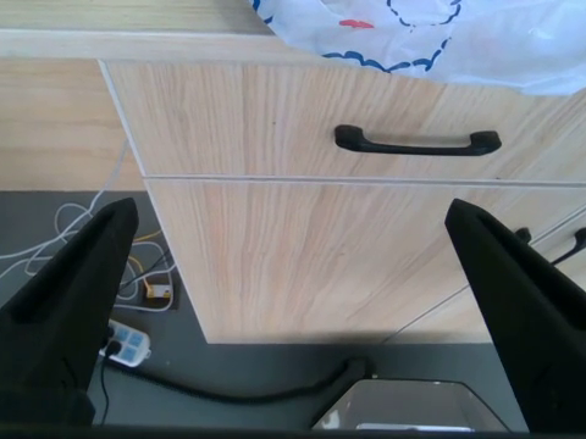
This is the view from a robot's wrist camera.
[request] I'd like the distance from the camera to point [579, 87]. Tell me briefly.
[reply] The camera sees point [579, 87] at a depth of 8.8 inches.
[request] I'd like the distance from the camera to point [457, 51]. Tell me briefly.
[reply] The camera sees point [457, 51] at a depth of 8.2 inches.
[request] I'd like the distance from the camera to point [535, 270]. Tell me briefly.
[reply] The camera sees point [535, 270] at a depth of 4.0 inches.
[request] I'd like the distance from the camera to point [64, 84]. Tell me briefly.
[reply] The camera sees point [64, 84] at a depth of 31.9 inches.
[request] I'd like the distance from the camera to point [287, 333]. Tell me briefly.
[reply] The camera sees point [287, 333] at a depth of 35.6 inches.
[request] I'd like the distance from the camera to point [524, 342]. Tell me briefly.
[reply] The camera sees point [524, 342] at a depth of 3.8 inches.
